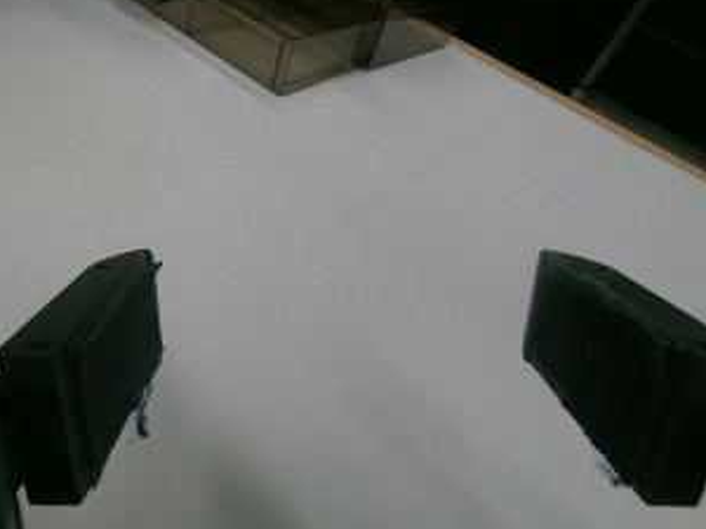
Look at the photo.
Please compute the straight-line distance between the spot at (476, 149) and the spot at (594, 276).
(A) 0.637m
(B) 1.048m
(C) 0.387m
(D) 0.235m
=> D
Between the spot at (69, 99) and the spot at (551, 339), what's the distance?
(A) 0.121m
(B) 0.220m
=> B
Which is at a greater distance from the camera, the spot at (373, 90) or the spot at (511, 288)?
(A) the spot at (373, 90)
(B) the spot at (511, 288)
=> A
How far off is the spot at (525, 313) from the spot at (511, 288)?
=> 0.014m
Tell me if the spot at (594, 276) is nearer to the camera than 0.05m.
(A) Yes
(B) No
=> B
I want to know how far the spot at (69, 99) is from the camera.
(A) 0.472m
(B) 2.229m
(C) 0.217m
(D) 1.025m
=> C
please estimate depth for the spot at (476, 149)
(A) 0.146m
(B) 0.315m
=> B
